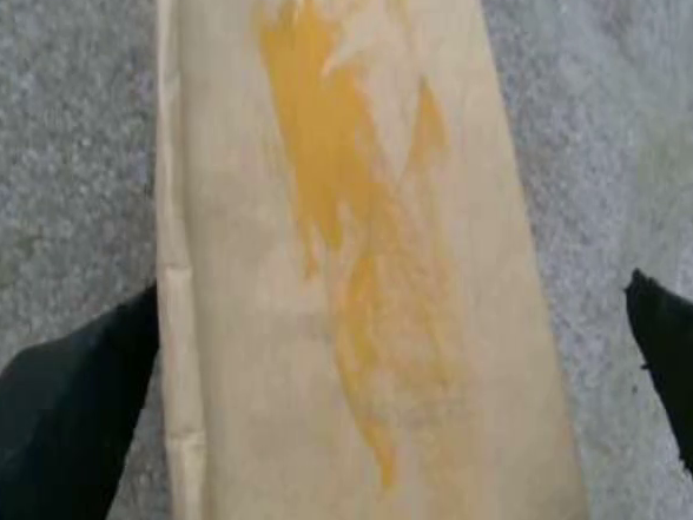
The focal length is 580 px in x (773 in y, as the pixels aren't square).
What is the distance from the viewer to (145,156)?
176mm

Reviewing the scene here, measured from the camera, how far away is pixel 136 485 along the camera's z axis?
0.504 feet

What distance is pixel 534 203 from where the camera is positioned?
0.824 ft

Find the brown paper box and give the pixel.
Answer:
(355, 271)

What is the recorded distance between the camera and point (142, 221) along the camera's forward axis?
17.1cm
